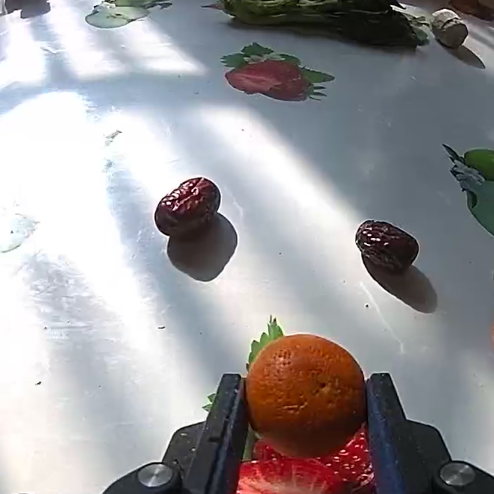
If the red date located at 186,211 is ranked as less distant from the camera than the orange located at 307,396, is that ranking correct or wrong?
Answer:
wrong
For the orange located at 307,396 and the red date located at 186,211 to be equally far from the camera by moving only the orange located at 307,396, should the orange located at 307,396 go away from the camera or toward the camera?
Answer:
away from the camera
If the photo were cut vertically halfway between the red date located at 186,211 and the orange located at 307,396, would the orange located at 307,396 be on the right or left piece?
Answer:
right
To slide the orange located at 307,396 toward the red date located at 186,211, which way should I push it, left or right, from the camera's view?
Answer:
left
